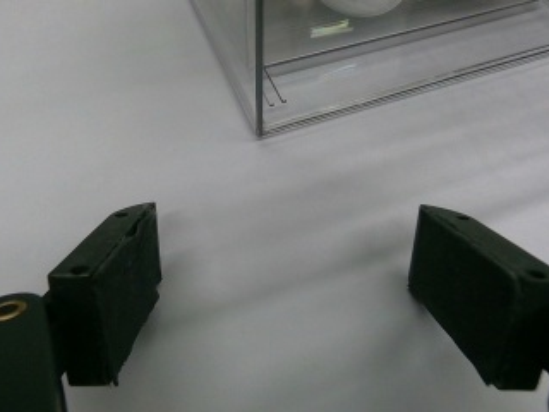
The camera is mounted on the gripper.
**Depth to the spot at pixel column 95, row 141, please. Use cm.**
17.1 cm.

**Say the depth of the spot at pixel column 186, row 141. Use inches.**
6.9 in.

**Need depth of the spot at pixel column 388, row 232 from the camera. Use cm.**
16.0 cm.

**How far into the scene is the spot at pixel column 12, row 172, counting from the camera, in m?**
0.159 m.

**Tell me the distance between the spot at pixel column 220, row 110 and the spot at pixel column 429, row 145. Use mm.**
105 mm.

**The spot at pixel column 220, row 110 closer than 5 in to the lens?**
Nope.

